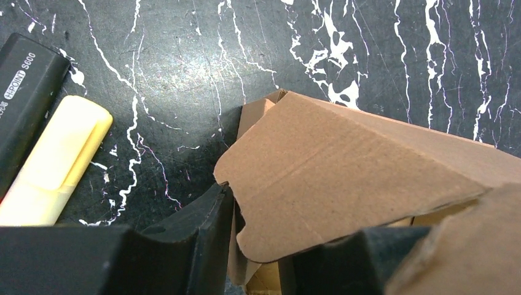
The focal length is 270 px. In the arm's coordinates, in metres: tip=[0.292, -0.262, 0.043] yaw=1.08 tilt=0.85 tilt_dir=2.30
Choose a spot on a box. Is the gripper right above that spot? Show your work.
Box: at (333, 170)
Where the gripper would land: (237, 173)
Gap right in the image ≈ -0.002 m
Gap up in the image ≈ 0.018 m
Image right, in the arm's axes = (cos(yaw), sin(yaw)) = (cos(1.08), sin(1.08)) = (0.471, 0.882)
Image up, in the arm's axes = (-sin(yaw), cos(yaw)) = (-0.882, 0.471)
Move = gap right × image right + gap up × image up = -0.002 × (0.471, 0.882) + 0.018 × (-0.882, 0.471) = (-0.017, 0.007) m
Target = tip + move = (0.292, -0.262) + (-0.017, 0.007) = (0.275, -0.255) m
Distance to move = √((-0.017)² + 0.007²) = 0.018 m
Lined up (within 0.02 m)? 0.018 < 0.02, so yes
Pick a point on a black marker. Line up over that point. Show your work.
Black marker: at (33, 67)
Where the gripper would land: (237, 173)
Gap right in the image ≈ -0.101 m
Gap up in the image ≈ 0.057 m
Image right, in the arm's axes = (cos(yaw), sin(yaw)) = (cos(1.08), sin(1.08)) = (0.471, 0.882)
Image up, in the arm's axes = (-sin(yaw), cos(yaw)) = (-0.882, 0.471)
Move = gap right × image right + gap up × image up = -0.101 × (0.471, 0.882) + 0.057 × (-0.882, 0.471) = (-0.098, -0.062) m
Target = tip + move = (0.292, -0.262) + (-0.098, -0.062) = (0.194, -0.324) m
Distance to move = √((-0.098)² + (-0.062)²) = 0.116 m
Already lined up (within 0.02 m)? 0.116 ≥ 0.02, so no
